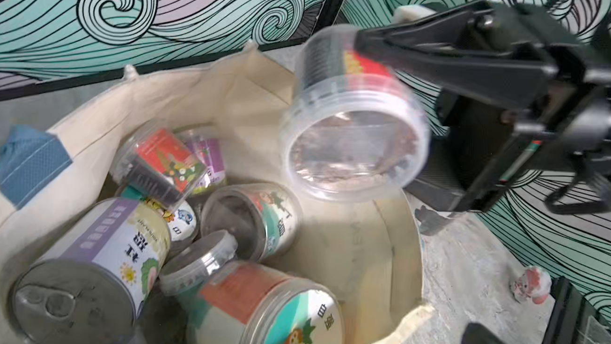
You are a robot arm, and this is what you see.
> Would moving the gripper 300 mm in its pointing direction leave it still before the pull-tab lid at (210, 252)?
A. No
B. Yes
A
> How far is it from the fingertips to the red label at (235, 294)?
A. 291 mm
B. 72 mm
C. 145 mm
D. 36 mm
C
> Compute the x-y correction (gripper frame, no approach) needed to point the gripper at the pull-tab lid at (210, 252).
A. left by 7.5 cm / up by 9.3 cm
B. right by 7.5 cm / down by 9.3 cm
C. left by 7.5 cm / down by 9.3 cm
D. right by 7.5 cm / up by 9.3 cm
C
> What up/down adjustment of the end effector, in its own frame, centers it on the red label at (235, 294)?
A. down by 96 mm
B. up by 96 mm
A
